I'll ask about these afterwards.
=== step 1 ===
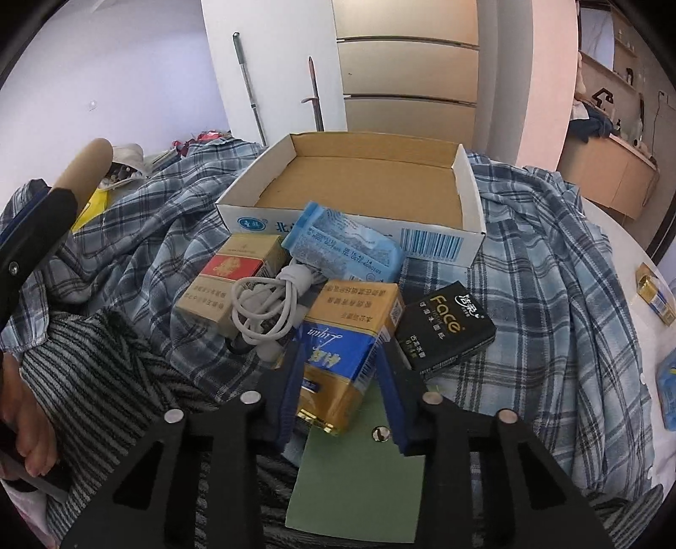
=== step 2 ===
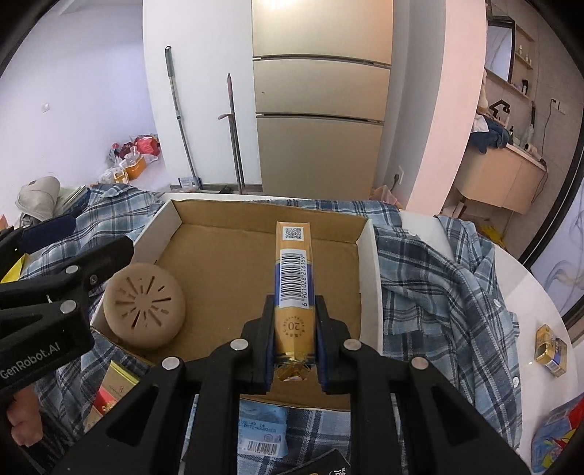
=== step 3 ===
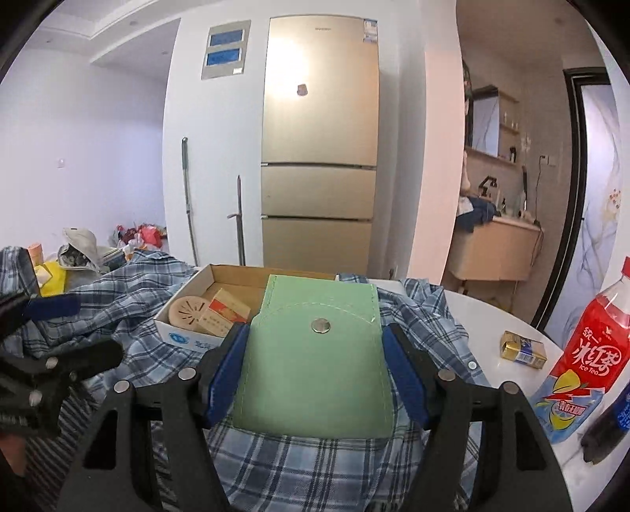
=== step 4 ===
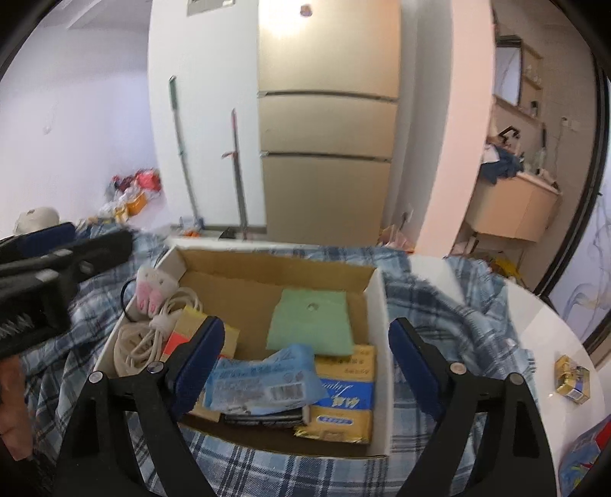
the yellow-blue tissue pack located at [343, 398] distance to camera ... 15.3 centimeters
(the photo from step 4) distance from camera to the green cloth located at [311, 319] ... 20.8 centimeters
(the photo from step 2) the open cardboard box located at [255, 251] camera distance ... 24.3 centimeters
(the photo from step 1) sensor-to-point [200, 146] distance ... 39.8 centimeters
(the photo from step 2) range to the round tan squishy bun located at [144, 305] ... 16.3 centimeters
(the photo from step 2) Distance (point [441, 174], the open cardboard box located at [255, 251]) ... 112.1 centimeters
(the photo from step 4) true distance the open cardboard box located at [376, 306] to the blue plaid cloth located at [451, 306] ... 7.9 centimeters
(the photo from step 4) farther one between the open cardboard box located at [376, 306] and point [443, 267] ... point [443, 267]
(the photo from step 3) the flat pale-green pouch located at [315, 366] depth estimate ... 10.3 centimeters
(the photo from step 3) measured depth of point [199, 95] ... 126.9 centimeters
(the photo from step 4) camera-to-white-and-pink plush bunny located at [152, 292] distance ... 18.5 centimeters
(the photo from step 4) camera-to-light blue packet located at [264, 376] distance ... 12.7 centimeters
